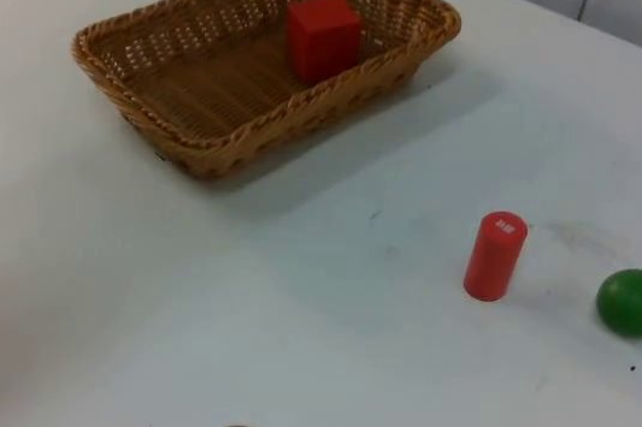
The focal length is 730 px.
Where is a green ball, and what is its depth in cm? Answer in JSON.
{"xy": [625, 294], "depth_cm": 46.2}
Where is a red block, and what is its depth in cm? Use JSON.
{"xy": [323, 25], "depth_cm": 60.4}
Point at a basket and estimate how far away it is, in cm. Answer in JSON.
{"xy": [192, 65], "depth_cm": 66.3}
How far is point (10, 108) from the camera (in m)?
0.644
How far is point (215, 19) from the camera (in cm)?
66.2
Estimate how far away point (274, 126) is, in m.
0.543
